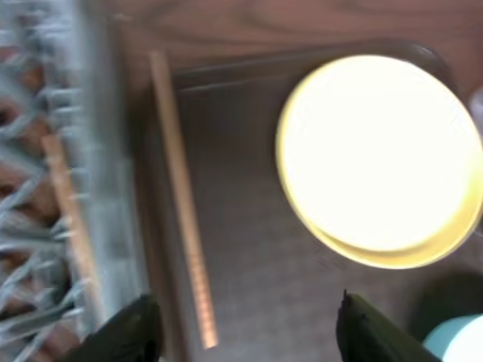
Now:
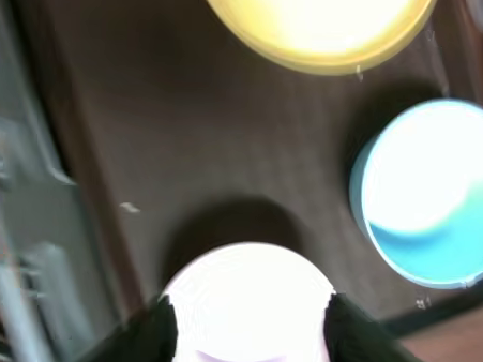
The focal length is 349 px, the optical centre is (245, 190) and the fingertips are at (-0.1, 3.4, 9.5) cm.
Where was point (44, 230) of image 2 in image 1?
out of view
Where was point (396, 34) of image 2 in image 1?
[450, 238]
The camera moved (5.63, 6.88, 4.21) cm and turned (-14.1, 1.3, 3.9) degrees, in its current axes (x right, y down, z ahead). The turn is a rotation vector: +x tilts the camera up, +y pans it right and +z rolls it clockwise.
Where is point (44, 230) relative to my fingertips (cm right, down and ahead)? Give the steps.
In image 1: out of view, so can't triangulate
Estimated depth: about 18.6 cm
Right of the camera = (x - centre x) * depth / focal length = (44 - 245) * 18.6 / 349 = -10.7 cm
Down from the camera = (y - centre y) * depth / focal length = (230 - 190) * 18.6 / 349 = 2.1 cm
From the fingertips = (right, down, depth) - fingertips = (-10.7, 2.1, 18.6) - (-0.1, 3.4, 9.5) = (-10.6, -1.3, 9.1) cm
Would closing now pinch that exact spot? no
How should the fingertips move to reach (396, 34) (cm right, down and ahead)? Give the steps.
In image 1: (450, 238)
Lens distortion: small
With the camera's turn undone = (450, 238) rotated by (14.1, -1.3, -3.9) degrees = (440, 138)
Disparity in y = 138 - 34 = 104 px
Pixels from centre = 138 - 190 = -52 px
Depth = (focal length * move down - pixels from centre * move ahead) / disparity = (349 * 6.88 - (-52) * 4.21) / 104 = (2401.12 - (-218.92)) / 104 = 2620.04 / 104 = 25.2 cm
Right of the camera: about 11.0 cm
Down from the camera: about -11.4 cm
From the fingertips = (right, down, depth) - fingertips = (11.0, -11.4, 25.2) - (-0.1, 3.4, 9.5) = (11.1, -14.8, 15.7) cm
Would closing now pinch that exact spot? no
